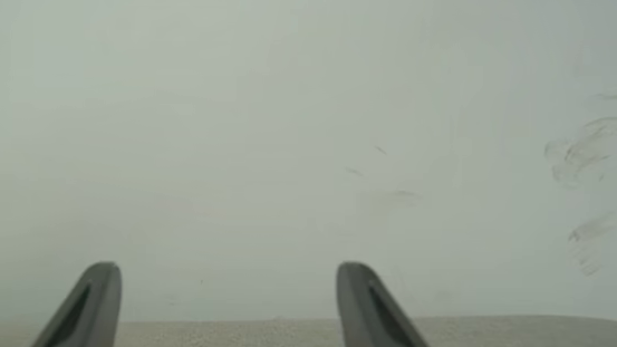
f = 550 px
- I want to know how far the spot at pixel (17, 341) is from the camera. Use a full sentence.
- The camera sees the spot at pixel (17, 341) at a depth of 43 cm.
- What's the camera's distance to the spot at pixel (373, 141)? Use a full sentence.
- From the lens, the spot at pixel (373, 141) is about 61 cm away.
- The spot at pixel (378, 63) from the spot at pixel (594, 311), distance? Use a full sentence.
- The 3D distance between the spot at pixel (378, 63) and the spot at pixel (594, 311) comes to 39 cm.
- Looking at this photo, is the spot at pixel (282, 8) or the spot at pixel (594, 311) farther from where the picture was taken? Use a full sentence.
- Between the spot at pixel (282, 8) and the spot at pixel (594, 311), the more distant from the lens is the spot at pixel (594, 311).
